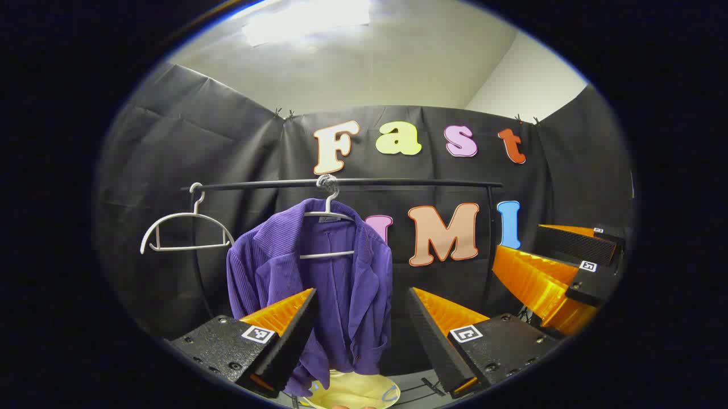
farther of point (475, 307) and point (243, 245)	Point (475, 307).
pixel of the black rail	(398, 183)
